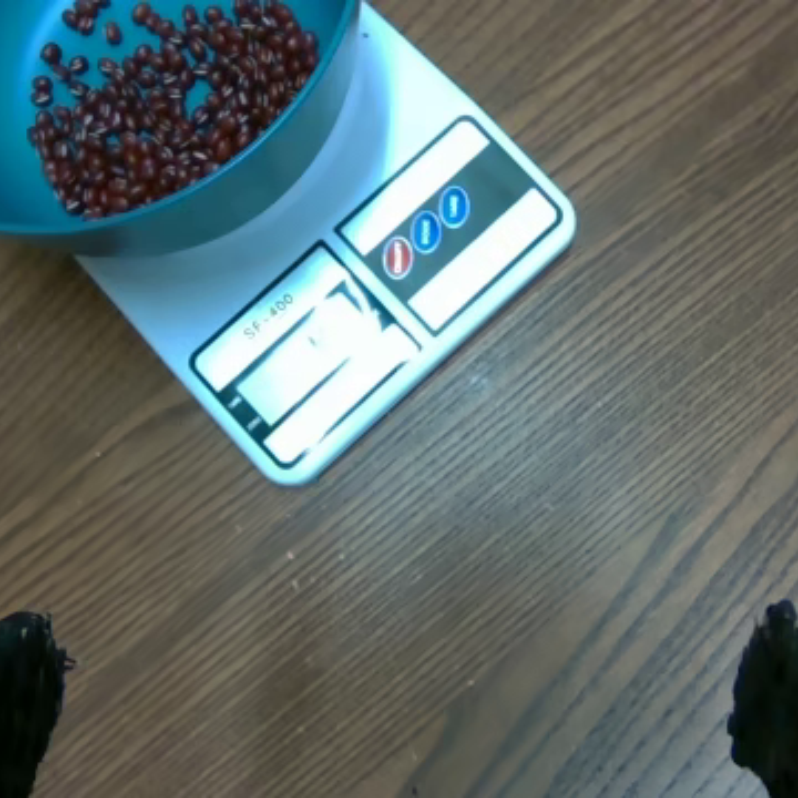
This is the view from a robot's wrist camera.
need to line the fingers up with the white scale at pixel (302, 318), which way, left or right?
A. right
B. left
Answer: B
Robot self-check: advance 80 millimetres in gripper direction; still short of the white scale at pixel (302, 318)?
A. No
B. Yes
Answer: B
